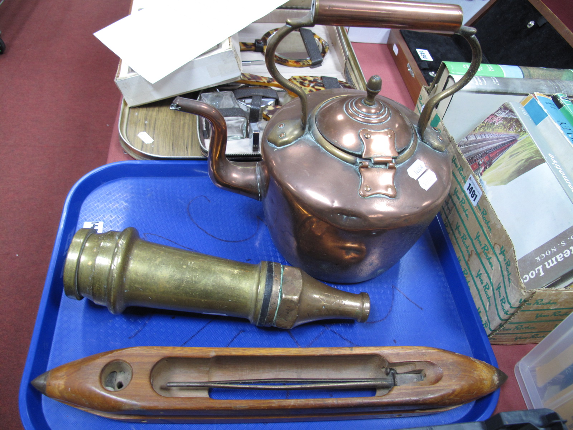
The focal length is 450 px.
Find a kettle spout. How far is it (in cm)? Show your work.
Pixel: (217, 156)
Edge pixels: (182, 97), (255, 199)
Size in the image = sqrt((255 - 182)^2 + (199 - 97)^2) = 125 px
Physical size ≈ 13.3 cm
Distance = focal length * physical size / size in the image = 450 * 13.3 / 125 = 47.9 cm
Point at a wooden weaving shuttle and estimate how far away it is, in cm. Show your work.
Pixel: (269, 367)
Edge pixels: (32, 384), (503, 381)
Size in the image = sqrt((503 - 32)^2 + (384 - 381)^2) = 471 px
Physical size ≈ 44.7 cm
Distance = focal length * physical size / size in the image = 450 * 44.7 / 471 = 42.7 cm
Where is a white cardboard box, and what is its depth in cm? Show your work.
Pixel: (183, 76)
Edge pixels: (122, 92), (240, 59)
Size in the image = sqrt((240 - 122)^2 + (92 - 59)^2) = 123 px
Physical size ≈ 17.4 cm
Distance = focal length * physical size / size in the image = 450 * 17.4 / 123 = 63.7 cm
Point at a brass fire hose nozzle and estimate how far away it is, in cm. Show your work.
Pixel: (199, 282)
Edge pixels: (66, 261), (368, 309)
Size in the image = sqrt((368 - 66)^2 + (309 - 261)^2) = 306 px
Physical size ≈ 30.0 cm
Distance = focal length * physical size / size in the image = 450 * 30.0 / 306 = 44.1 cm
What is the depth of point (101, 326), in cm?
48.1
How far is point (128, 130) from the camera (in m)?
0.649
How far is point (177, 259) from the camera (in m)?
0.443
